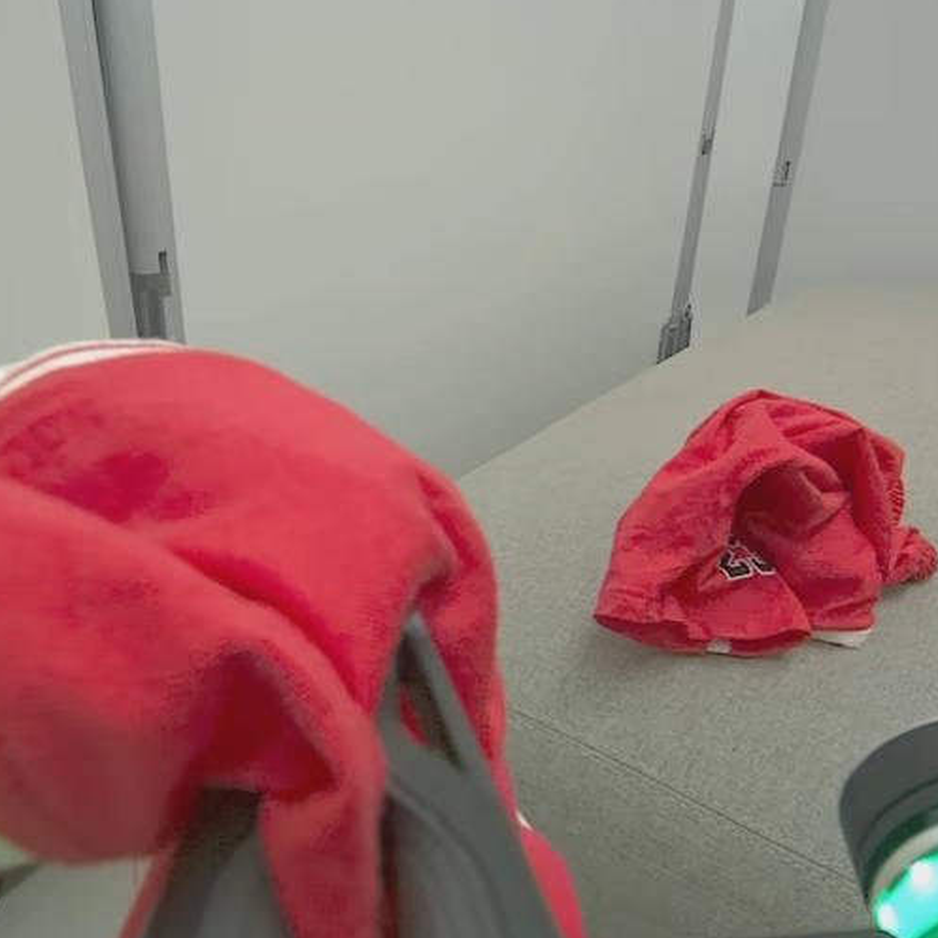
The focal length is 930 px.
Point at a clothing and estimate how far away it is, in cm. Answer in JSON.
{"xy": [769, 540], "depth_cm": 48.5}
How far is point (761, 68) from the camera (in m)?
1.305
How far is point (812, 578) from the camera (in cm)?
47.7
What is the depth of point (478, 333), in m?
1.098
